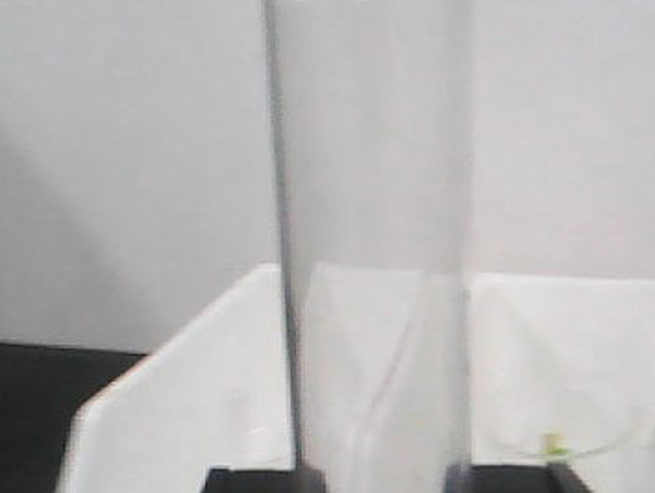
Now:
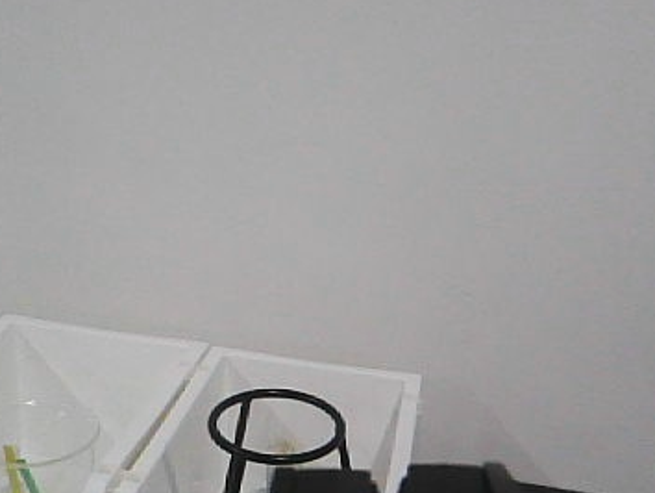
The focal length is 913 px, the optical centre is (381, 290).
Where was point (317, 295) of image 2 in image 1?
out of view
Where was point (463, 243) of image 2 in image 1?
out of view
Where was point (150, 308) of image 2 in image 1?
[633, 250]
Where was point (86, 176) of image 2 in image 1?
[546, 98]
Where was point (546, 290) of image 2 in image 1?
out of view
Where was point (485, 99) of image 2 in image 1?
out of view
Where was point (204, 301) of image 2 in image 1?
out of view
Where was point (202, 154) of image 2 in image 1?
out of view
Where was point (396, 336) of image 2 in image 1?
out of view
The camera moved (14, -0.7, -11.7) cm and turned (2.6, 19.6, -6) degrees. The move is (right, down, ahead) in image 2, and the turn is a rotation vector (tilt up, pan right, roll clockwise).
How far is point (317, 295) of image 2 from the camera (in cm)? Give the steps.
Same point in image 1: out of view, so can't triangulate
Depth by eye ≈ 71.7 cm
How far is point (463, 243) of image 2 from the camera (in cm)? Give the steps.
Same point in image 1: out of view, so can't triangulate
Depth by eye ≈ 68.7 cm
